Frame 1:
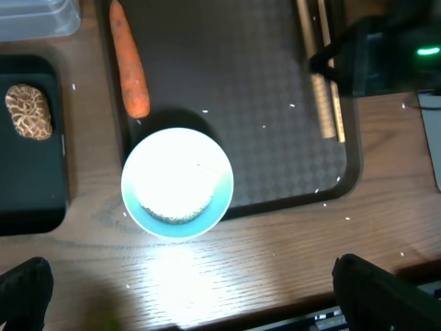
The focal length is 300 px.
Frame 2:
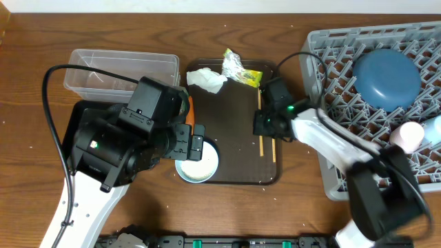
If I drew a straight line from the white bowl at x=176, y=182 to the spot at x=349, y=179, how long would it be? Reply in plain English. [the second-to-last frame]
My estimate is 228mm.
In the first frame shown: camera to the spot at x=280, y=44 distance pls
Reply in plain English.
It's about 384mm away.
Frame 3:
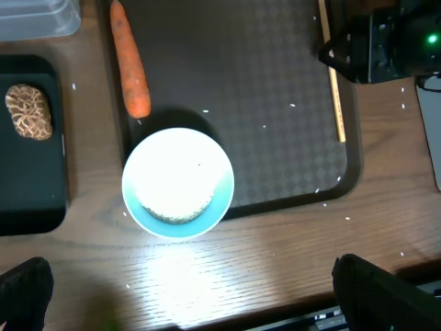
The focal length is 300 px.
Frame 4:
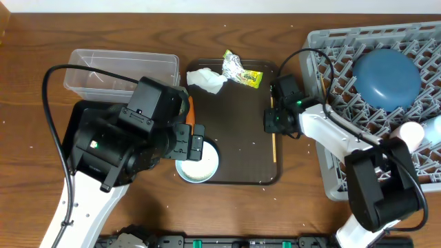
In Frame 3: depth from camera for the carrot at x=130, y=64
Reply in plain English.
Somewhere near 322mm.
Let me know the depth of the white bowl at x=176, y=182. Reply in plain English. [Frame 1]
Somewhere near 352mm.
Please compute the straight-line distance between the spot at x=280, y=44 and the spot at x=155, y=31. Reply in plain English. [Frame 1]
Best guess: 157mm.
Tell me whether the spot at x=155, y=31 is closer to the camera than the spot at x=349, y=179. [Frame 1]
yes
